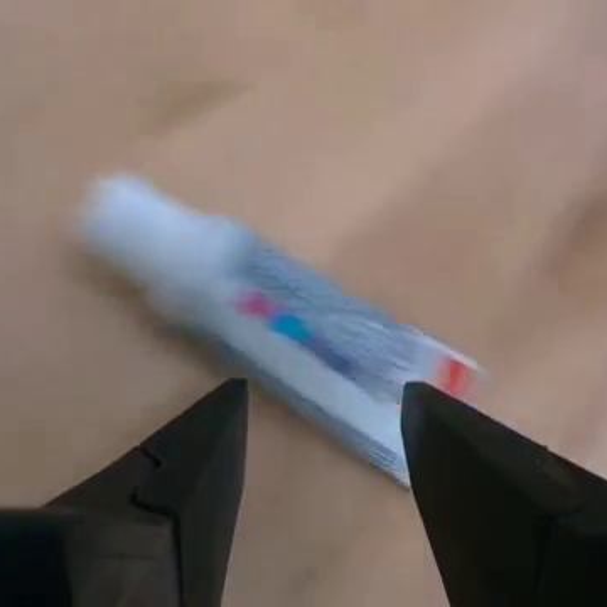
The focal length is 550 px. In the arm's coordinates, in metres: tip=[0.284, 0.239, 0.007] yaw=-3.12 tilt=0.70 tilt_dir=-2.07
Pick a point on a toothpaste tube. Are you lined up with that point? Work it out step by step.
Toothpaste tube: pixel (262, 321)
Going straight down, the gripper lands at: (318, 404)
Error right in the picture ≈ -0.016 m
Error up in the picture ≈ 0.015 m
Picture right, in the arm's axes = (cos(yaw), sin(yaw)) = (cos(-3.12), sin(-3.12)) = (-1.000, -0.022)
Picture up, in the arm's axes = (-sin(yaw), cos(yaw)) = (0.022, -1.000)
Move = error right * picture right + error up * picture up = -0.016 * (-1.000, -0.022) + 0.015 * (0.022, -1.000) = (0.016, -0.015) m
Target = tip + move = (0.284, 0.239) + (0.016, -0.015) = (0.300, 0.224) m
Distance to move = sqrt(0.016^2 + (-0.015)^2) = 0.022 m
Lined up (within 0.02 m)? 0.022 >= 0.02, so no
